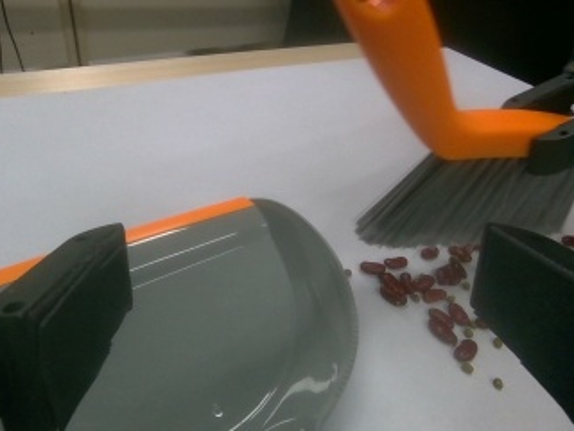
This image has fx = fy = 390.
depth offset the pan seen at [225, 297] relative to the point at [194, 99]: -0.164 metres
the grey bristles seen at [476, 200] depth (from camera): 0.207 metres
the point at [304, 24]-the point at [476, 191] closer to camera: the point at [476, 191]
